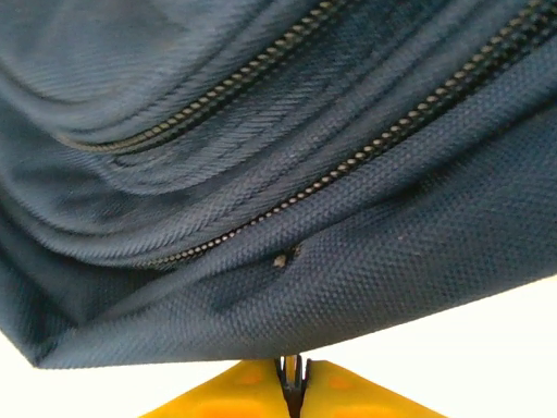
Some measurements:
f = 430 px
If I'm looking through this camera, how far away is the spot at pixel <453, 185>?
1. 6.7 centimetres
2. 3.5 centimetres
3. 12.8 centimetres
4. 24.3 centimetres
1.
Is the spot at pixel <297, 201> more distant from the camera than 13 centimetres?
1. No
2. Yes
1.
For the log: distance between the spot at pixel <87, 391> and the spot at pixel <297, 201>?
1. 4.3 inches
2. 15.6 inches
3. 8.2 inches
3.
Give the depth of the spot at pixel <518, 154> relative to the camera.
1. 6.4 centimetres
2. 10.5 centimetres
1.
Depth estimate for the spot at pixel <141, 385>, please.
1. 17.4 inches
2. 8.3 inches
2.
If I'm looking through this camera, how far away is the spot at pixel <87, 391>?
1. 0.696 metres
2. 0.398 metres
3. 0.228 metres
3.
